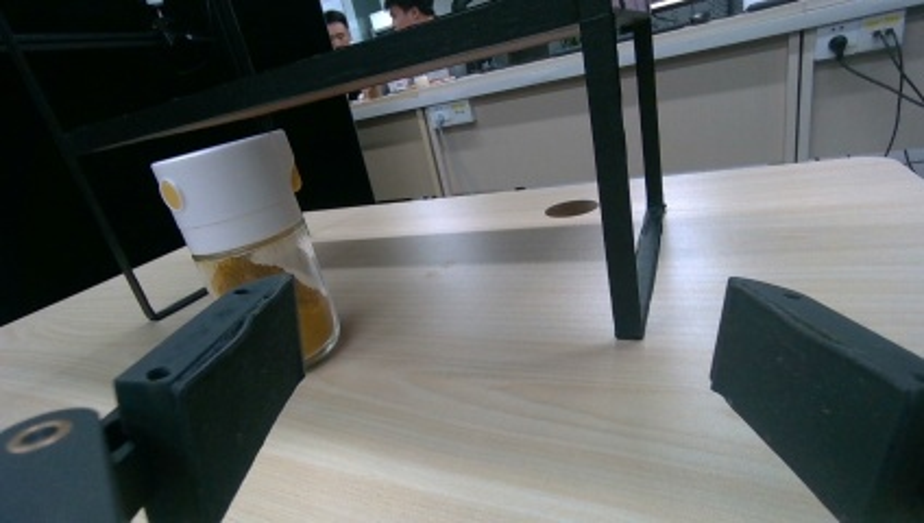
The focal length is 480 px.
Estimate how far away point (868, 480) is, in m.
0.06
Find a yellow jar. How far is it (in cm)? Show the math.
Location: (249, 240)
Endpoints: (204, 273), (313, 243)
Apparent size = √((313 − 204)² + (273 − 243)²) = 113 px
Real size ≈ 6.4 cm
Depth = focal length × real size / apparent size = 480 × 6.4 / 113 = 27.2 cm
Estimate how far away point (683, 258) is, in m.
0.35
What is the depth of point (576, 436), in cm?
20.5
